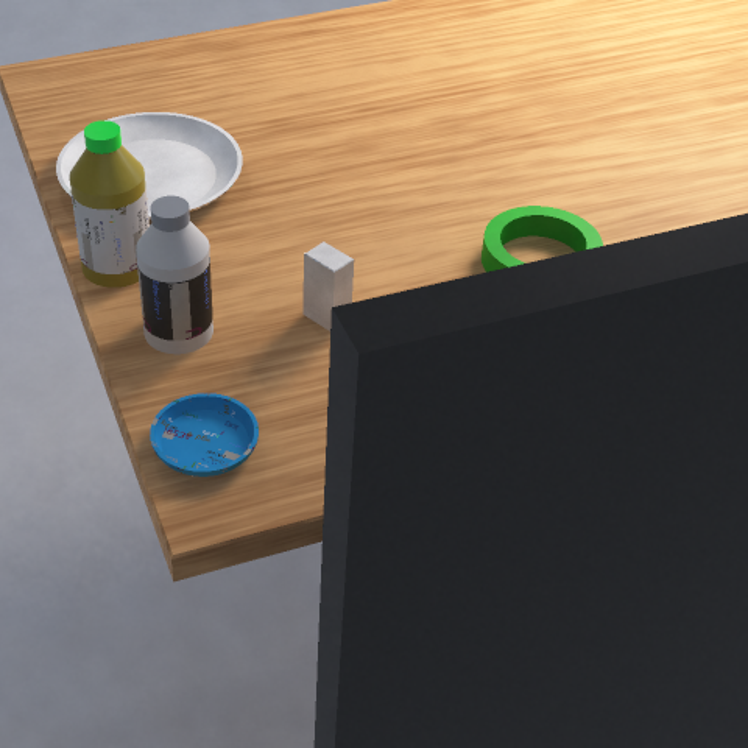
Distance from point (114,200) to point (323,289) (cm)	18.9 cm
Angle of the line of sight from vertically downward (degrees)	47°
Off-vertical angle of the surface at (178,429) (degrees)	89°
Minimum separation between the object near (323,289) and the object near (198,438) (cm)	12.2 cm
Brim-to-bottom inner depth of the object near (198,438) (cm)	1.1 cm
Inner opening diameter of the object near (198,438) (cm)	7.6 cm
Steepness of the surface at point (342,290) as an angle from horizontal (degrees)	90°
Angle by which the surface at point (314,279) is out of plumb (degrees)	0°
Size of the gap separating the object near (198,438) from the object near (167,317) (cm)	6.3 cm
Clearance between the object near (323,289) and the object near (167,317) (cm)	7.8 cm
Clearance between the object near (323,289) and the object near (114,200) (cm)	14.8 cm
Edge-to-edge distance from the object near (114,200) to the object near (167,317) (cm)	4.7 cm
